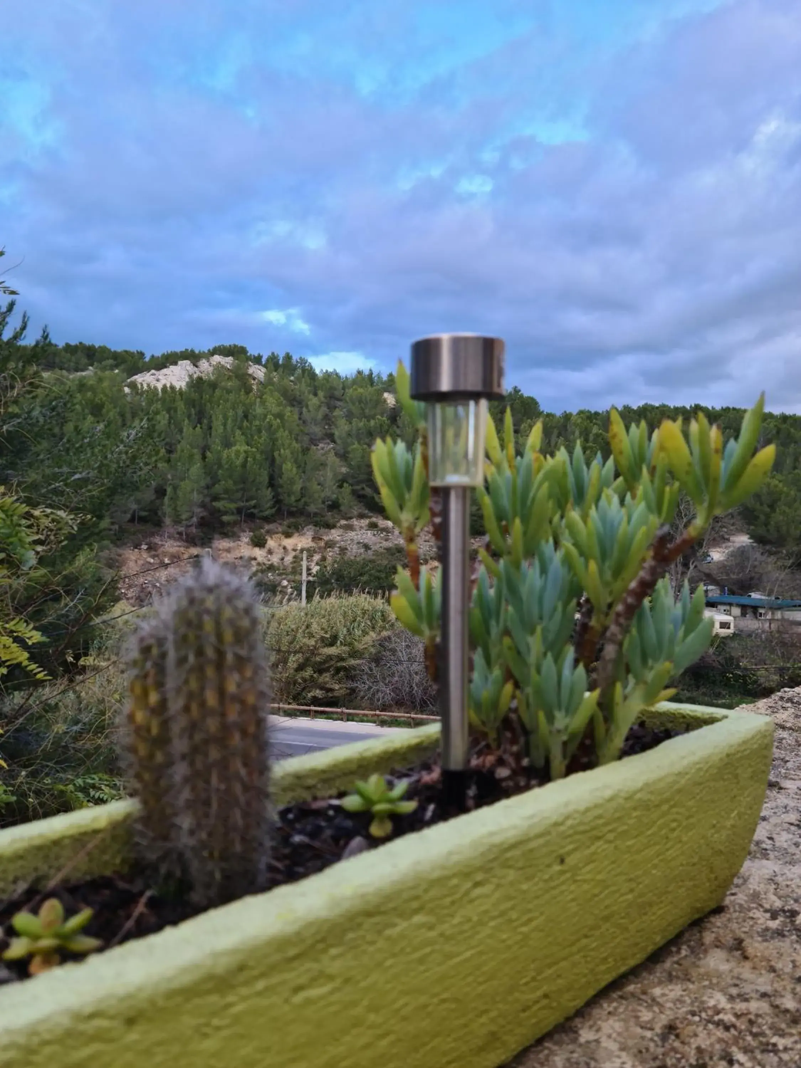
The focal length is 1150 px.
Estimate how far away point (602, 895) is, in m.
0.661
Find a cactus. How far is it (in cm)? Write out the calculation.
Pixel: (204, 737)
Edge pixels: (204, 561), (210, 904)
Size in the image = √((210 - 204)² + (904 - 561)²) = 343 px
True size ≈ 17.7 cm
Depth = focal length · true size / size in the image = 1150 · 17.7 / 343 = 59.3 cm
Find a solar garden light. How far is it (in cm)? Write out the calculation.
Pixel: (455, 475)
Edge pixels: (455, 805), (458, 334)
Size in the image = √((458 - 455)² + (805 - 334)²) = 471 px
True size ≈ 27.7 cm
Depth = focal length · true size / size in the image = 1150 · 27.7 / 471 = 67.6 cm
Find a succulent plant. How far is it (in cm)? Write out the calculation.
Pixel: (587, 578)
Edge pixels: (495, 741), (700, 414)
Size in the image = √((700 - 495)² + (741 - 414)²) = 386 px
True size ≈ 24.5 cm
Depth = focal length · true size / size in the image = 1150 · 24.5 / 386 = 73.0 cm
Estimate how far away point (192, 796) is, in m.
0.586
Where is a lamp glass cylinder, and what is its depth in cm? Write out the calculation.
Pixel: (456, 442)
Edge pixels: (454, 485), (459, 399)
Size in the image = √((459 - 454)² + (485 - 399)²) = 86 px
True size ≈ 5.0 cm
Depth = focal length · true size / size in the image = 1150 · 5.0 / 86 = 66.9 cm
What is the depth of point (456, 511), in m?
0.680
